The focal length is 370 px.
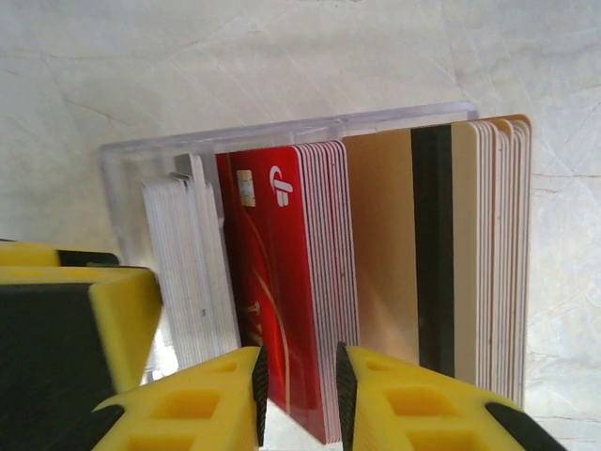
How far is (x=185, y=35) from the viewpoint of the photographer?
0.14 metres

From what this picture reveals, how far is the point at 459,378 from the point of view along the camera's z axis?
0.299 ft

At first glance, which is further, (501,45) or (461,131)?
(501,45)

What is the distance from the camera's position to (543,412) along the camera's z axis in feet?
0.59

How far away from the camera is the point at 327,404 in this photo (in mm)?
103

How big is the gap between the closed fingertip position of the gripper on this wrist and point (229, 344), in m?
0.03

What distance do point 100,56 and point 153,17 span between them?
0.03m

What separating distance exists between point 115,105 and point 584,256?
0.21m

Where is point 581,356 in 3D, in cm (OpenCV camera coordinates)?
(13.5, 6.1, 17.3)

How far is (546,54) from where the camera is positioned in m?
0.14

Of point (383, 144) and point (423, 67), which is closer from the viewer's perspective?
point (383, 144)

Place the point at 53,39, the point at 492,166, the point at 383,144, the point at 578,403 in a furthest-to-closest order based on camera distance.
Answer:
the point at 578,403 → the point at 53,39 → the point at 383,144 → the point at 492,166

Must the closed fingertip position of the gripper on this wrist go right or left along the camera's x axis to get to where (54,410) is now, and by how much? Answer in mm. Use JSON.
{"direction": "left", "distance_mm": 55}

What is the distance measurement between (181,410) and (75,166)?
11.9 centimetres

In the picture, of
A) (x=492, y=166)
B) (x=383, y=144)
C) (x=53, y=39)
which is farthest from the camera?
(x=53, y=39)

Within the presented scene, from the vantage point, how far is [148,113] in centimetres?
14.6

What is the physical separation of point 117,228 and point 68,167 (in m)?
0.03

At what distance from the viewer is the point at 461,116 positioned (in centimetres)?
14.8

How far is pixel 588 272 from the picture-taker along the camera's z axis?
0.538 ft

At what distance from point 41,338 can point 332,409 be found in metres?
0.07

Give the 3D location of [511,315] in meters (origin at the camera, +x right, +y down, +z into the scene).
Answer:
(0.051, 0.021, 0.087)

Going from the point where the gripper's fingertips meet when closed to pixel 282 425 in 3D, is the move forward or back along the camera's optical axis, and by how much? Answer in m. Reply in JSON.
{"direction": "forward", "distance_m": 0.084}

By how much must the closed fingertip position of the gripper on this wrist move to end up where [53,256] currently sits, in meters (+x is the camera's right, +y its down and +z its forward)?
(-0.084, -0.025, 0.032)

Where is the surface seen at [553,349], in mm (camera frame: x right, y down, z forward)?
(121, 57, 172)

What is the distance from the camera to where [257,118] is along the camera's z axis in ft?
0.48

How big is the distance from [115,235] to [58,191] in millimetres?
29

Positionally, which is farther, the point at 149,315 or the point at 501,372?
the point at 149,315
